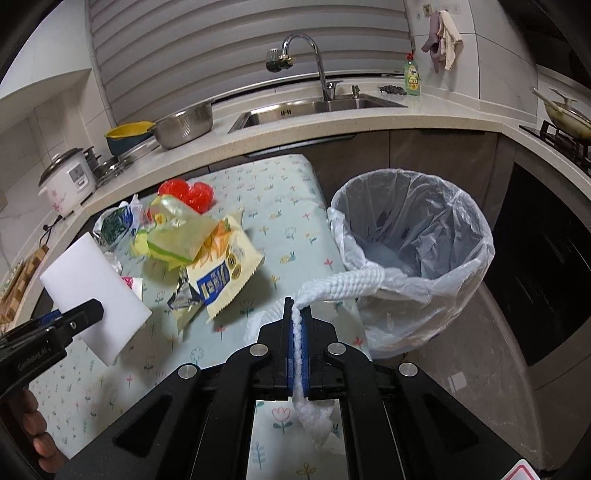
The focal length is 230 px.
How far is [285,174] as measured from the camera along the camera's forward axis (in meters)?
0.445

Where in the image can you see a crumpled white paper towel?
(334,286)

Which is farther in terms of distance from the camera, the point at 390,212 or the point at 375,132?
the point at 375,132

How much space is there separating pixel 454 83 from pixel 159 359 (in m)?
1.274

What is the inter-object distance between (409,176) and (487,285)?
2.938ft

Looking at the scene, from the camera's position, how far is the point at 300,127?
504 millimetres

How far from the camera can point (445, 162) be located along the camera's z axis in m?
0.604

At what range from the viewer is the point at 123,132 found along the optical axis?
0.789 metres

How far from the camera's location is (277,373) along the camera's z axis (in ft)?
0.235

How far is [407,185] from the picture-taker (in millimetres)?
376

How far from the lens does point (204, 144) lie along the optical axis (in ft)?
1.853

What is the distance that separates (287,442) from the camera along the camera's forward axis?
0.128 meters

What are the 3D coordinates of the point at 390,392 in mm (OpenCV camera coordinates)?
(32, 49, 62)

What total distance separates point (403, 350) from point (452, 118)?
0.655m

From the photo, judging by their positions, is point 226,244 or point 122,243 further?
point 122,243

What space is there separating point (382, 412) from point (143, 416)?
68 millimetres

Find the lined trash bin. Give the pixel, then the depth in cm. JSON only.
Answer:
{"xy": [414, 255], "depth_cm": 47.1}

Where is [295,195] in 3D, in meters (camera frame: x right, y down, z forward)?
(-0.003, -0.087, 0.373)

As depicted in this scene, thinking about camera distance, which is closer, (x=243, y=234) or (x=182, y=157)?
(x=243, y=234)
